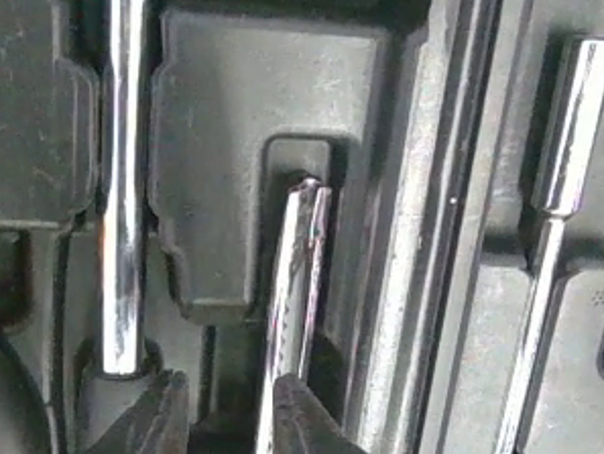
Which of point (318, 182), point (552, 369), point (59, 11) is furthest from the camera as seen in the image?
point (552, 369)

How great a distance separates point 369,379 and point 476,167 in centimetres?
4.5

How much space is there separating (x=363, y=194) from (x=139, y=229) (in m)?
0.04

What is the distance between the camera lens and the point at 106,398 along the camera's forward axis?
15.4 centimetres

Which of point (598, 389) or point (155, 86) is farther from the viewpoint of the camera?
point (598, 389)

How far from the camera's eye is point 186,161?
0.14 metres

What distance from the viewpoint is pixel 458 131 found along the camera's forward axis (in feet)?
0.47

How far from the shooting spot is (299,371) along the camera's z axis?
0.16 meters

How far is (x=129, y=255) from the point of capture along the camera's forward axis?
5.78 inches

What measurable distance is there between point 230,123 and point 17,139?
36 mm

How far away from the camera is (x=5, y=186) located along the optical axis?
0.437 ft

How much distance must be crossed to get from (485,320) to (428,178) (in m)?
0.04

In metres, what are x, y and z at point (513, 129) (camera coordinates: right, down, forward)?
(0.042, -0.019, 0.162)

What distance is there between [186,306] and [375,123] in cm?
4.9

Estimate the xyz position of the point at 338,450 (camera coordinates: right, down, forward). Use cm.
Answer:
(0.5, 2.9, 10.1)

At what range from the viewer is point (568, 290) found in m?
0.17

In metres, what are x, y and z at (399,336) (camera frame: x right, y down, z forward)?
(0.019, 0.021, 0.154)

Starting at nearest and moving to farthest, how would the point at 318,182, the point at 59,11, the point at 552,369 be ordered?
the point at 59,11
the point at 318,182
the point at 552,369

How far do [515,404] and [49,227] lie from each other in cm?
10.5

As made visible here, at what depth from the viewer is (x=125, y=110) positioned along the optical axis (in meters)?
0.14

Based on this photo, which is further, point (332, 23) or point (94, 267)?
point (94, 267)

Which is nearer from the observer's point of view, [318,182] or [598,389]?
[318,182]

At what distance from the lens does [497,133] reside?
0.15 meters
